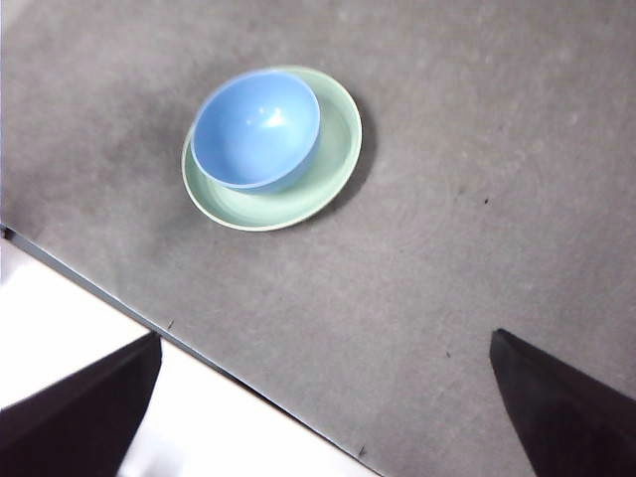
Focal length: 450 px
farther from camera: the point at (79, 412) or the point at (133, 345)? point at (133, 345)
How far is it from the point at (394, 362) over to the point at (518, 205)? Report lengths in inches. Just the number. 7.3
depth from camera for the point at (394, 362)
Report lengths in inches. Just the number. 15.3
